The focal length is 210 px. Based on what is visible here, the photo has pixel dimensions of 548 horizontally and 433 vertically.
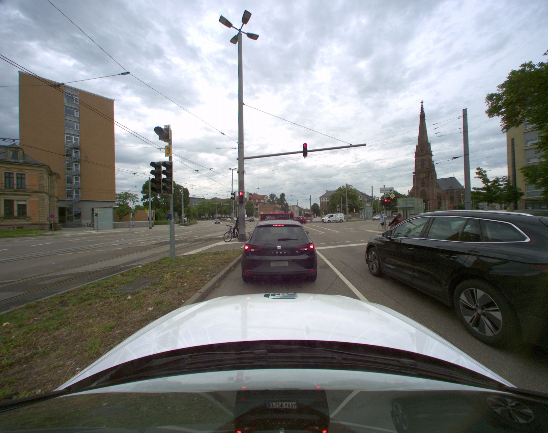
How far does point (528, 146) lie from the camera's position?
3235 centimetres

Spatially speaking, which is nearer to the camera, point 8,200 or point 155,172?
point 155,172

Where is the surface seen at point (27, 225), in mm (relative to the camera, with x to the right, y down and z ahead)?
(-39379, 1519, 32258)

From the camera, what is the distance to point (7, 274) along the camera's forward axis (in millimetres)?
6352

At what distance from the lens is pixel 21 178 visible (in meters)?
32.2

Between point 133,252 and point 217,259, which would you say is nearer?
point 217,259

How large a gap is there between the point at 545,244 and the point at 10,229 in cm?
4984

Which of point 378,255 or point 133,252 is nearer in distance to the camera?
point 378,255

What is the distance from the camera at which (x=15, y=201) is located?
31.6 m

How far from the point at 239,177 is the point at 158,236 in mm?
12076

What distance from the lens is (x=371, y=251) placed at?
5.33 meters

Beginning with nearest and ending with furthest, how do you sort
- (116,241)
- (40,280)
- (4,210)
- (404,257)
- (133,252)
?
(404,257)
(40,280)
(133,252)
(116,241)
(4,210)

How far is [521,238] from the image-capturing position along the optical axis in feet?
7.29

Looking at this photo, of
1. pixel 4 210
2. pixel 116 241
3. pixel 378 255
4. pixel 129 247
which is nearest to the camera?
pixel 378 255

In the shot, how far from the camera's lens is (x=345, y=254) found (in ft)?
26.8

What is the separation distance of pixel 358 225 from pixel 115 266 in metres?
30.4

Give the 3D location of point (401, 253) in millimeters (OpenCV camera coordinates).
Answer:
(2396, 722, 3961)

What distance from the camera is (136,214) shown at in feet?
228

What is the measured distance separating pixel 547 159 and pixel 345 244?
3545cm

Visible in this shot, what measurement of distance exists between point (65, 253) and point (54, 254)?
1.29 ft

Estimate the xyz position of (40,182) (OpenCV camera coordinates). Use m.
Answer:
(-38.63, -5.17, 33.36)

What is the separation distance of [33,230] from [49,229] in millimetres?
6836

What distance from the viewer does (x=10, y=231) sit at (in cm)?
2977
